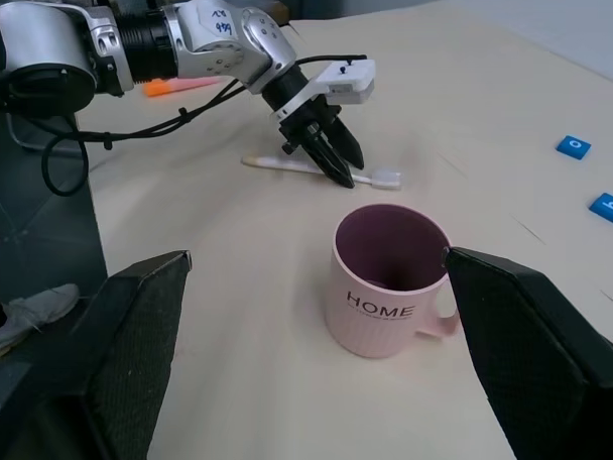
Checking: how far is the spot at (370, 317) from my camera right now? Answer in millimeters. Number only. 264
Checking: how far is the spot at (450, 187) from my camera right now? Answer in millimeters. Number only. 459
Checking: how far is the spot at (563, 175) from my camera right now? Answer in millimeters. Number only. 485
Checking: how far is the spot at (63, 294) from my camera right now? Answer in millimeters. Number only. 1067
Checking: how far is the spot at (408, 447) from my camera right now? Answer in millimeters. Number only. 266
